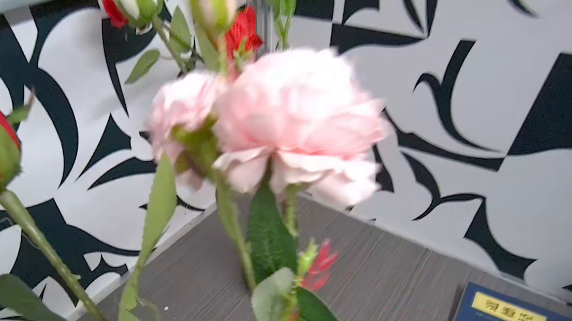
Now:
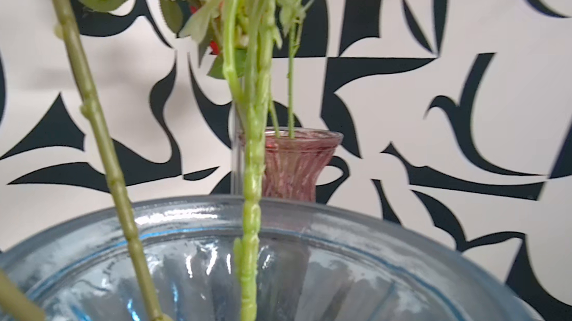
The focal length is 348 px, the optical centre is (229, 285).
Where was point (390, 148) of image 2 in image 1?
[384, 113]
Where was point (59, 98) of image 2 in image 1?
[110, 117]
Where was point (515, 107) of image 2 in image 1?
[487, 92]
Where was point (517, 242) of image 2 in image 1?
[478, 202]
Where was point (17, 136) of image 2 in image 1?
[89, 154]
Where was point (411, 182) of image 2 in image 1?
[400, 144]
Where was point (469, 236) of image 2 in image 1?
[442, 193]
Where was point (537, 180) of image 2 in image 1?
[498, 156]
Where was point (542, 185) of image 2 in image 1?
[501, 160]
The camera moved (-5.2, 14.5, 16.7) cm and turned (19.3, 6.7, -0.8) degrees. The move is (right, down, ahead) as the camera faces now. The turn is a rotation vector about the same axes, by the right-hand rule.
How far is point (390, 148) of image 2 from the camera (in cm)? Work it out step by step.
Same point in image 1: (384, 113)
Lens distortion: small, but non-square pixels can throw off triangulation
Depth ≈ 55.2 cm
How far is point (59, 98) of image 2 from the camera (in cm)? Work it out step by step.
Same point in image 1: (110, 117)
Lens distortion: small, but non-square pixels can throw off triangulation
Depth ≈ 40.6 cm
